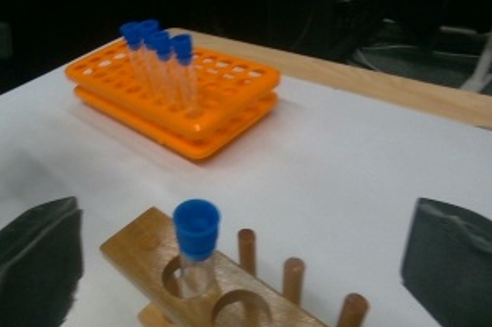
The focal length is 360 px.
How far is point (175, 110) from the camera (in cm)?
32.8
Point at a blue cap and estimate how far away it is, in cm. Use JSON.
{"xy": [195, 215], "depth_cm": 12.4}
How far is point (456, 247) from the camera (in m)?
0.07
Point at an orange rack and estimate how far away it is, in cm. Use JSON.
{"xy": [236, 82], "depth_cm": 35.0}
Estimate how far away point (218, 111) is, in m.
0.31
